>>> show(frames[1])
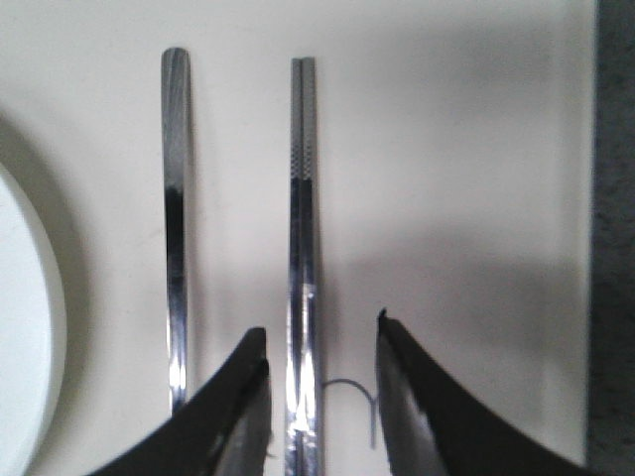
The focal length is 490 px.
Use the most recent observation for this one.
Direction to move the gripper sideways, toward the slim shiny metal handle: left.
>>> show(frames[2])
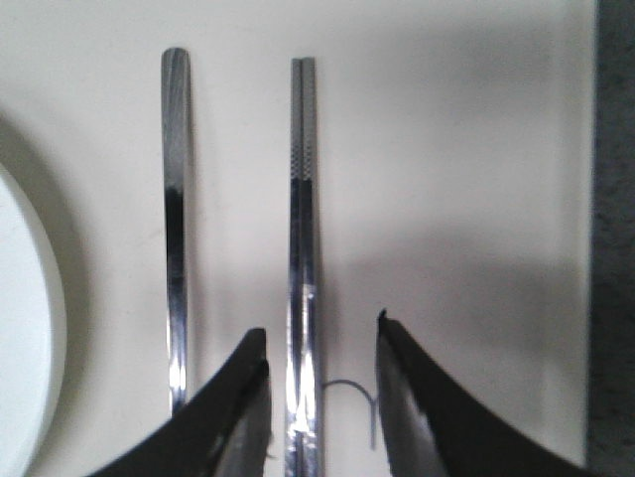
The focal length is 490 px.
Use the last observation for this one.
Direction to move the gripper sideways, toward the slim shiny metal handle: left.
